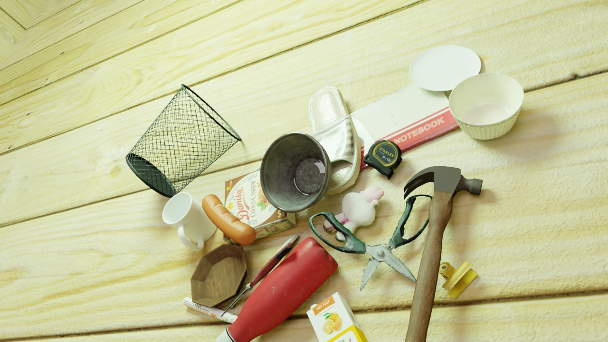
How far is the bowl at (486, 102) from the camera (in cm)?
73.7
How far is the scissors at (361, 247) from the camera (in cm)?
71.2
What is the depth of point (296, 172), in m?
0.77
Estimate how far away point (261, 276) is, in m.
0.76
